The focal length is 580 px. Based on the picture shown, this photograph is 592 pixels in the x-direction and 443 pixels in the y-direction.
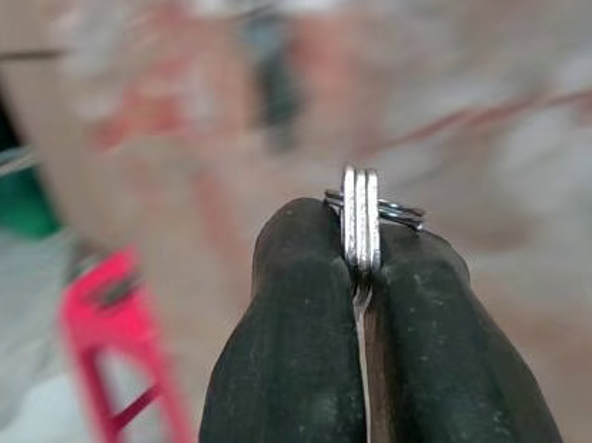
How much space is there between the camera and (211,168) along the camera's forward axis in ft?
1.457

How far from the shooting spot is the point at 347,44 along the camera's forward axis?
0.332 metres

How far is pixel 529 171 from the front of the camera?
11.80 inches

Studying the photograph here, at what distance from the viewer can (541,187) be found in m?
0.299

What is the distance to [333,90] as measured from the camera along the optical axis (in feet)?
1.147

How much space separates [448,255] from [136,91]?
0.423 meters

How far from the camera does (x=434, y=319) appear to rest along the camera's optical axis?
0.064m

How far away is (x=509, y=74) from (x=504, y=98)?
0.042 feet

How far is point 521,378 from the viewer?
6.2cm

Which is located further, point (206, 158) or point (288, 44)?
point (206, 158)

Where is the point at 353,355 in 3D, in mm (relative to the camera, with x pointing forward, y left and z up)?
(62, -6, -14)

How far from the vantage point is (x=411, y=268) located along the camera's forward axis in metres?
0.072

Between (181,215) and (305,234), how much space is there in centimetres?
41.7

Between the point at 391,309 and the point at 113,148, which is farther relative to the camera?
the point at 113,148

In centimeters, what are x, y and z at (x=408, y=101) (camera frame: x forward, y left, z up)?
(32.5, -6.4, 6.9)

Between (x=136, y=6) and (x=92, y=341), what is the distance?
1.931 feet

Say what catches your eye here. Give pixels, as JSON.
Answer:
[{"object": "thin silver key ring", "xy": [361, 215]}]

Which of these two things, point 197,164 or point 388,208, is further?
point 197,164
